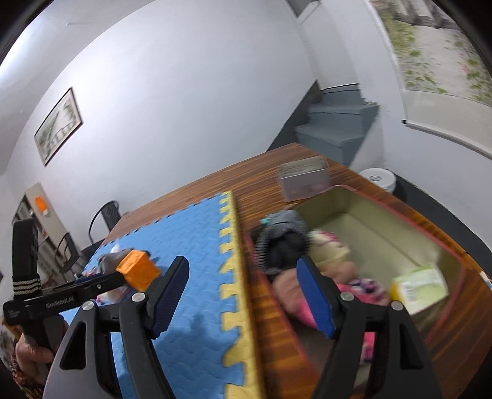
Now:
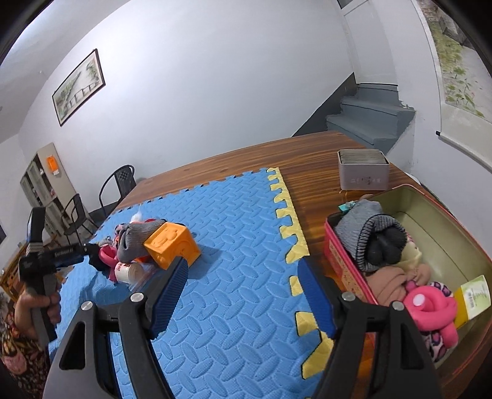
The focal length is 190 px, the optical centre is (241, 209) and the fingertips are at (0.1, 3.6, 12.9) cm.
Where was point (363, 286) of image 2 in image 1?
[269, 288]
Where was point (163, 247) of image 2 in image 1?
[128, 269]
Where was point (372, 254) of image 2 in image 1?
[274, 259]
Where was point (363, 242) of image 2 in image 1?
[262, 249]
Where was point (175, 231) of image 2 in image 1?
[138, 256]
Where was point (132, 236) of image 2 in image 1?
[106, 263]
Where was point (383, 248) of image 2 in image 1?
[283, 252]
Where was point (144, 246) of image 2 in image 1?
[117, 271]
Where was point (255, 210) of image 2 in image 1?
[204, 232]
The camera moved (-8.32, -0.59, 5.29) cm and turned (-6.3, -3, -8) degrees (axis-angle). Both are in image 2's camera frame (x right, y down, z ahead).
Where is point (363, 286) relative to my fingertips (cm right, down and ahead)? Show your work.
Match in image 1: (269, 288)
Lens distortion: too large to triangulate
Depth by eye: about 13.5 cm
Right of the camera: about 11.0 cm
Down from the camera: about 6.9 cm
Offset = (right, down, depth) - fingertips = (11.0, 6.9, 13.5) - (0.1, 3.6, 12.9) = (10.9, 3.3, 0.6) cm
Would the fingertips close on that exact spot? no
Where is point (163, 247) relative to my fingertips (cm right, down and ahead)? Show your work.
Match in image 1: (128, 269)
Lens distortion: too large to triangulate
Depth by eye: about 22.9 cm
Right of the camera: about -10.2 cm
Down from the camera: about 5.0 cm
Offset = (right, down, depth) - fingertips = (-10.2, 5.0, 22.9) - (0.1, 3.6, 12.9) = (-10.3, 1.4, 10.0) cm
Would the fingertips close on that exact spot? no
